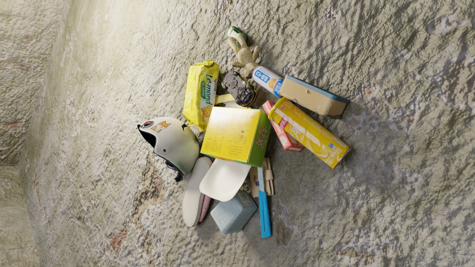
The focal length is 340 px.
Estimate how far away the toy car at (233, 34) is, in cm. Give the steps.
Edge pixels: (229, 27), (245, 41)
True size ≈ 7.2 cm
Size in the image = √((245 - 229)² + (41 - 27)²) = 21 px
Distance from the camera = focal length × true size / size in the image = 340 × 7.2 / 21 = 116.6 cm
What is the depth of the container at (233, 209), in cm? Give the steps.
Edge pixels: (216, 224), (254, 201)
True size ≈ 13.8 cm
Size in the image = √((254 - 216)² + (224 - 201)²) = 44 px
Distance from the camera = focal length × true size / size in the image = 340 × 13.8 / 44 = 106.6 cm
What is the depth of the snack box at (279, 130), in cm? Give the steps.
Edge pixels: (263, 103), (297, 151)
True size ≈ 16.5 cm
Size in the image = √((297 - 263)² + (151 - 103)²) = 59 px
Distance from the camera = focal length × true size / size in the image = 340 × 16.5 / 59 = 95.1 cm
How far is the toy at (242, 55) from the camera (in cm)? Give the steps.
Edge pixels: (238, 33), (249, 78)
True size ≈ 14.8 cm
Size in the image = √((249 - 238)² + (78 - 33)²) = 46 px
Distance from the camera = focal length × true size / size in the image = 340 × 14.8 / 46 = 109.4 cm
